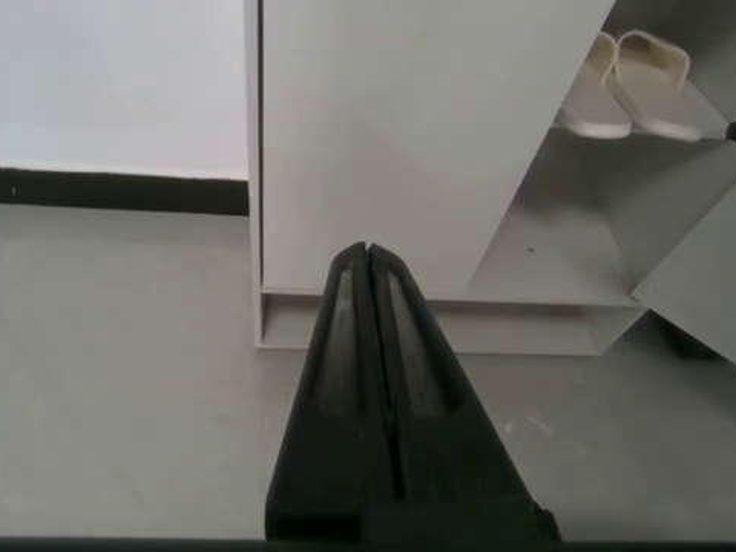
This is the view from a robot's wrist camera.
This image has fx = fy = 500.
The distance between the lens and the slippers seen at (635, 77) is 54.0cm.
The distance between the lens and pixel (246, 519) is 52.2cm.
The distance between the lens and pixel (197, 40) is 58.1cm.
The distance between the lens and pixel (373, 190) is 45.2cm.
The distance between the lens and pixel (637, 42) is 54.9cm.
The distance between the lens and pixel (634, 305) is 62.7cm.
